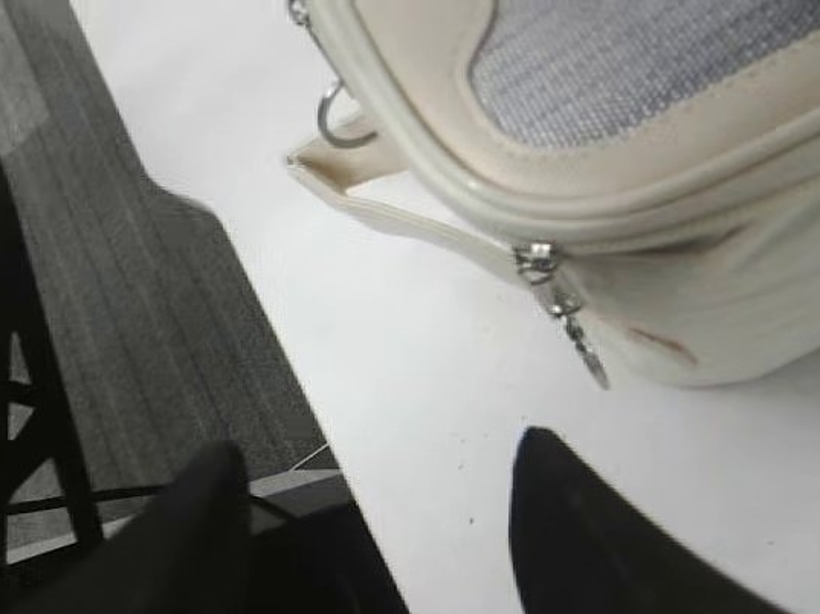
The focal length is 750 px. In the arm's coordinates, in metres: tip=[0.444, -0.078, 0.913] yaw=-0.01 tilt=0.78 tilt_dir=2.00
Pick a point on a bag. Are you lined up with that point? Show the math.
Bag: at (657, 161)
Where the gripper would land if lowered vertically: (540, 517)
Gap right in the image ≈ 0.047 m
Gap up in the image ≈ 0.050 m
Image right, in the arm's axes = (cos(yaw), sin(yaw)) = (cos(-0.01), sin(-0.01)) = (1.000, -0.010)
Image up, in the arm's axes = (-sin(yaw), cos(yaw)) = (0.010, 1.000)
Move = gap right × image right + gap up × image up = 0.047 × (1.000, -0.010) + 0.050 × (0.010, 1.000) = (0.048, 0.050) m
Target = tip + move = (0.444, -0.078) + (0.048, 0.050) = (0.492, -0.028) m
Length of the move = √(0.048² + 0.050²) = 0.069 m
Lined up (within 0.02 m)? 0.069 ≥ 0.02, so no
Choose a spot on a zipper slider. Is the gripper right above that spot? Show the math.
Zipper slider: at (539, 258)
Where the gripper would land if lowered vertically: (540, 517)
Gap right in the image ≈ 0.026 m
Gap up in the image ≈ 0.041 m
Image right, in the arm's axes = (cos(yaw), sin(yaw)) = (cos(-0.01), sin(-0.01)) = (1.000, -0.010)
Image up, in the arm's axes = (-sin(yaw), cos(yaw)) = (0.010, 1.000)
Move = gap right × image right + gap up × image up = 0.026 × (1.000, -0.010) + 0.041 × (0.010, 1.000) = (0.026, 0.041) m
Target = tip + move = (0.444, -0.078) + (0.026, 0.041) = (0.470, -0.037) m
Length of the move = √(0.026² + 0.041²) = 0.049 m
Lined up (within 0.02 m)? 0.049 ≥ 0.02, so no
